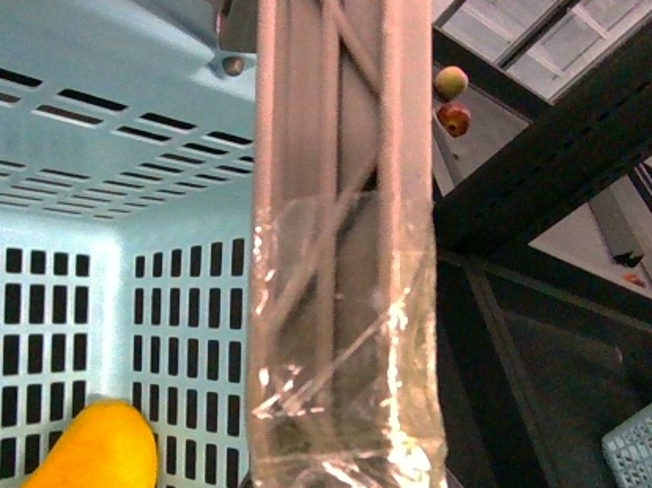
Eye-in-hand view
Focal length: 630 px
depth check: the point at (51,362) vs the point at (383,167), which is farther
point at (51,362)

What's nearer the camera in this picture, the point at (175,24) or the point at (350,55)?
point at (350,55)

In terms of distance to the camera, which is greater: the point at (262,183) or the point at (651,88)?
point at (651,88)

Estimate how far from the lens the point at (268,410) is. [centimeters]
7

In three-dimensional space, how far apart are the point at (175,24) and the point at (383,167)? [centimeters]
11

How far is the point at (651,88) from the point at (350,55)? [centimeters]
88

